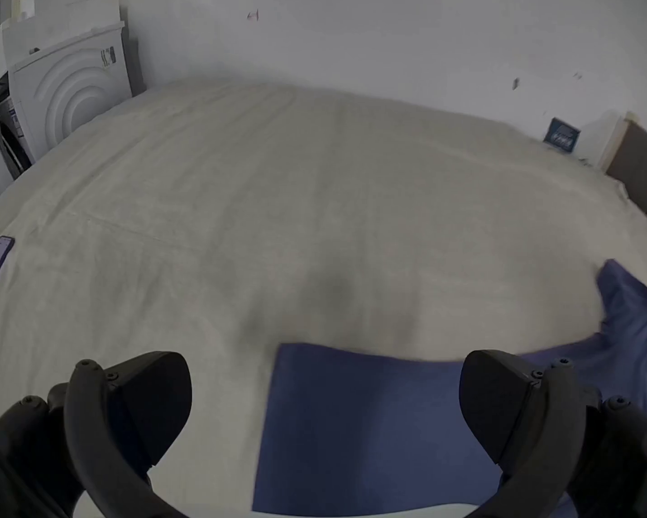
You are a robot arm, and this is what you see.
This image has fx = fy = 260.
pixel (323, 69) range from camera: 72.8 cm
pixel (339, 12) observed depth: 56.0 cm
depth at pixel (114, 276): 22.5 cm
